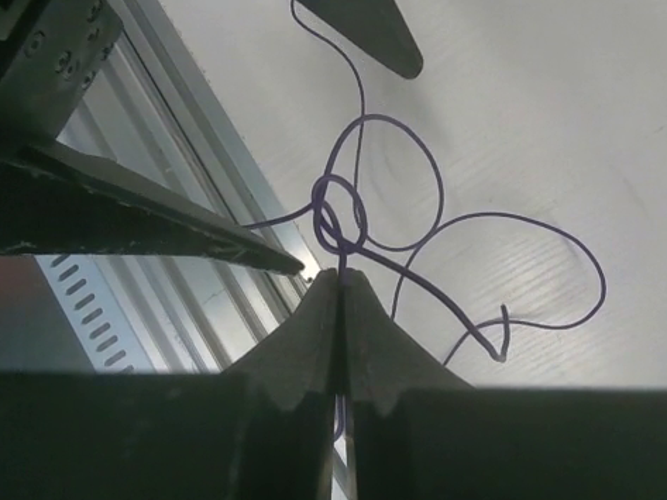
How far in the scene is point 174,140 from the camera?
1.135 ft

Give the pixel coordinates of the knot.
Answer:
(341,217)

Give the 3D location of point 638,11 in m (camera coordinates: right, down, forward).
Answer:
(0.162, -0.127, 0.281)

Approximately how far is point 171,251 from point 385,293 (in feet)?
0.663

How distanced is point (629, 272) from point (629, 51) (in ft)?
0.387

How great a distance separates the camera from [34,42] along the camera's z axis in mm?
115

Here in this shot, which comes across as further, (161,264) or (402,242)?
(161,264)

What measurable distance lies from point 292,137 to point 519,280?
0.509 feet

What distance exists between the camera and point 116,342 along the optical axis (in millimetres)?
360

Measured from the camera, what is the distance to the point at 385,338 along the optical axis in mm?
96

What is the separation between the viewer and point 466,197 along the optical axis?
1.005 feet

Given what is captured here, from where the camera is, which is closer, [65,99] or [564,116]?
[65,99]

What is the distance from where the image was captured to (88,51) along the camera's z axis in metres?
0.136

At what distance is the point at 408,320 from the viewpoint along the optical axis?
1.043ft

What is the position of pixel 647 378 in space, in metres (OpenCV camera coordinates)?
(0.166, 0.068, 0.289)

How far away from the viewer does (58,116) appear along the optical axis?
13.7cm

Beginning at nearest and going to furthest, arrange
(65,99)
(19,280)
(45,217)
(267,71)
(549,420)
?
1. (549,420)
2. (45,217)
3. (65,99)
4. (267,71)
5. (19,280)

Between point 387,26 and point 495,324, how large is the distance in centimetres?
19.9
